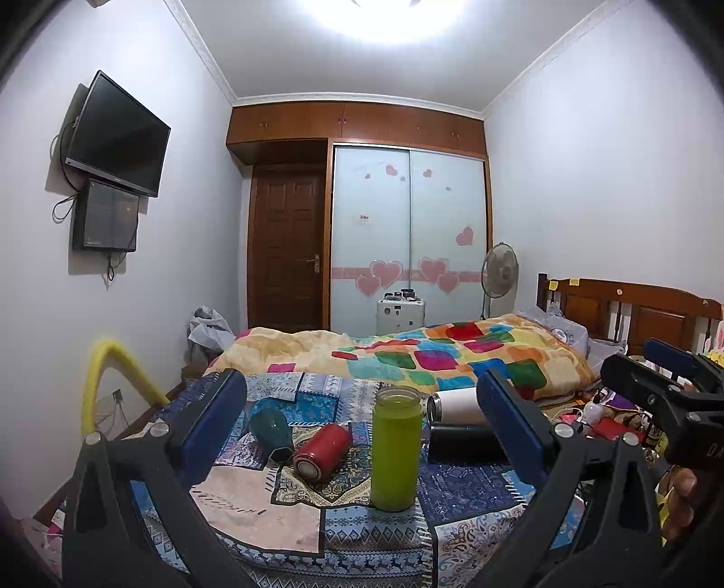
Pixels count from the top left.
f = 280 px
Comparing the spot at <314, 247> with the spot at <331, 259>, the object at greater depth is the spot at <314, 247>.
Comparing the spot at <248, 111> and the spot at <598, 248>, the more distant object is the spot at <248, 111>.
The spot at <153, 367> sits four feet from the camera.
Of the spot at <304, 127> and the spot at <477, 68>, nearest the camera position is the spot at <477, 68>.
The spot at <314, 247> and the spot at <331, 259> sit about two feet from each other.
